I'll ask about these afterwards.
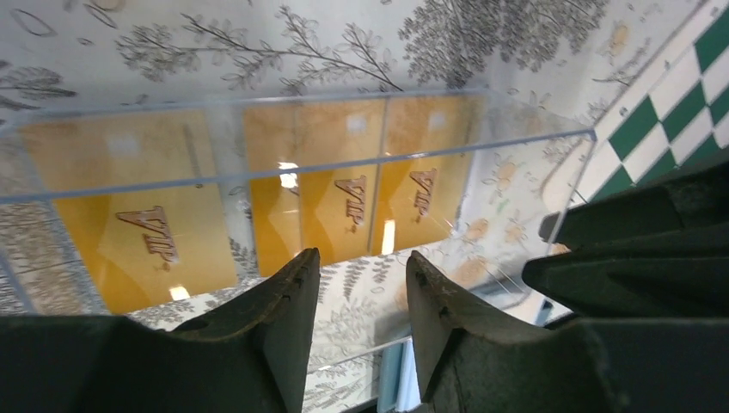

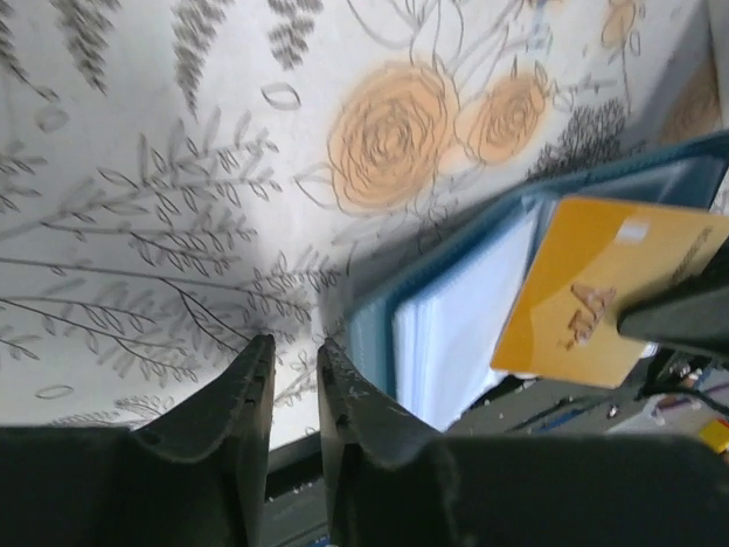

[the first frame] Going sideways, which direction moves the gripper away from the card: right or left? right
